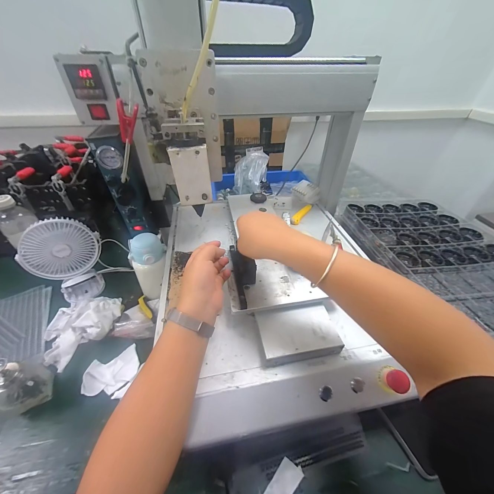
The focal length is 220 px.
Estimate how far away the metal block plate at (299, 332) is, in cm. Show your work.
Edge pixels: (260, 342), (335, 326)
Actual size ≈ 12.2 cm
Size in the image = sqrt((335 - 260)^2 + (342 - 326)^2) = 77 px
Distance from the camera = focal length * actual size / size in the image = 220 * 12.2 / 77 = 34.9 cm
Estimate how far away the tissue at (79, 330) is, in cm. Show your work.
Edge pixels: (44, 362), (121, 298)
Actual size ≈ 22.8 cm
Size in the image = sqrt((121 - 44)^2 + (362 - 298)^2) = 100 px
Distance from the camera = focal length * actual size / size in the image = 220 * 22.8 / 100 = 50.2 cm
